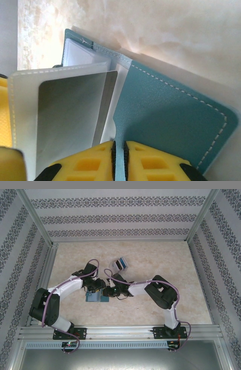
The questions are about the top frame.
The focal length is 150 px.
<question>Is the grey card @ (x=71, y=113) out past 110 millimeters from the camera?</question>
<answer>No.</answer>
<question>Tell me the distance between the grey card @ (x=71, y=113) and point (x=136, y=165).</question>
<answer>46 millimeters.</answer>
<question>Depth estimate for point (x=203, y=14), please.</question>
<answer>64 millimeters.</answer>
